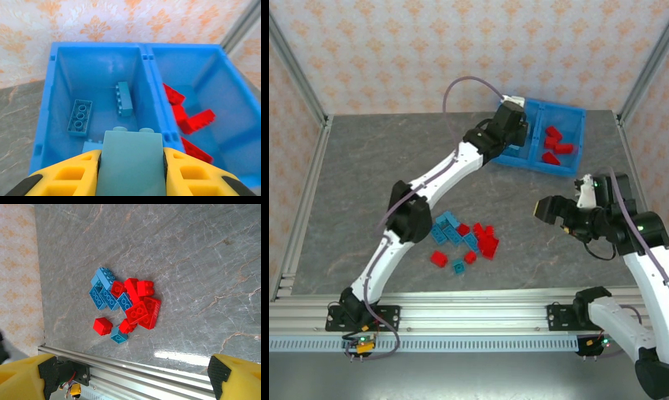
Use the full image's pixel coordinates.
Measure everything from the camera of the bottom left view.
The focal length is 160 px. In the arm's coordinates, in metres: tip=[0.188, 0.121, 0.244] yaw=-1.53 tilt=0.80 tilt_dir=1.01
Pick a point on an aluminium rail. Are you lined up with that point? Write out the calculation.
Aluminium rail: at (142, 371)
Going straight down, the gripper lands at: (221, 317)
Error right in the image ≈ -0.167 m
Error up in the image ≈ -0.144 m
Image right, in the arm's axes = (cos(yaw), sin(yaw)) = (cos(-1.53), sin(-1.53)) = (0.041, -0.999)
Image up, in the arm's axes = (-sin(yaw), cos(yaw)) = (0.999, 0.041)
Move = error right * image right + error up * image up = -0.167 * (0.041, -0.999) + (-0.144) * (0.999, 0.041) = (-0.151, 0.161) m
New position = tip + move = (0.188, 0.121) + (-0.151, 0.161) = (0.037, 0.282) m
Length of the move = sqrt((-0.151)^2 + 0.161^2) = 0.221 m
Lined up (within 0.02 m)? 0.221 >= 0.02, so no
